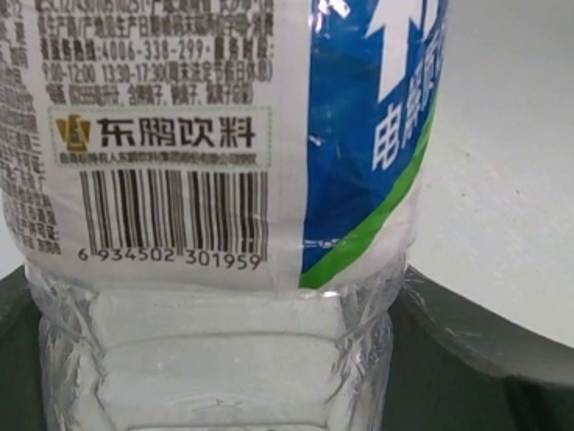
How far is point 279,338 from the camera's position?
0.276ft

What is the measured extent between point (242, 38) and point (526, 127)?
1.079 ft

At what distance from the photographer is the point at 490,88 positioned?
0.36 metres

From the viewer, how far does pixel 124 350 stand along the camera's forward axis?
0.277 feet

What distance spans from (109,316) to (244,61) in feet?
0.13

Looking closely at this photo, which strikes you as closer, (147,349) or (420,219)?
(147,349)

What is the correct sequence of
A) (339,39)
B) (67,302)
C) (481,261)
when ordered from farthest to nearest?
(481,261)
(67,302)
(339,39)

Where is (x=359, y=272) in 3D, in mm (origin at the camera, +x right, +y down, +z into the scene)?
(9, 7, 81)

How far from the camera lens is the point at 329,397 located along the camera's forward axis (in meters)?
0.09

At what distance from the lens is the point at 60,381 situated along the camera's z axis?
0.311ft

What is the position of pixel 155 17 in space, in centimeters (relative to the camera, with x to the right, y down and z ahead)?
(-1.3, -2.0, 5.8)

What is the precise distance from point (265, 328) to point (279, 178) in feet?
0.08

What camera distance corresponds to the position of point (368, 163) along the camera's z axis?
6.9 cm

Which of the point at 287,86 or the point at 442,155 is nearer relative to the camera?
the point at 287,86

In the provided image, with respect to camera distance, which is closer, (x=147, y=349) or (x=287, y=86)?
(x=287, y=86)

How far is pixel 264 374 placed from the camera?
0.09 meters

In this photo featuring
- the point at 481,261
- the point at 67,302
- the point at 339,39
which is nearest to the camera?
the point at 339,39

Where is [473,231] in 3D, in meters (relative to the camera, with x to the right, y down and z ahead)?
(0.104, 0.009, 0.354)

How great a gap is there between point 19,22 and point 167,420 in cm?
6.0

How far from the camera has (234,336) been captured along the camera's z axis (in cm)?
8.4

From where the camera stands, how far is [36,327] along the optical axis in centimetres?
9.7
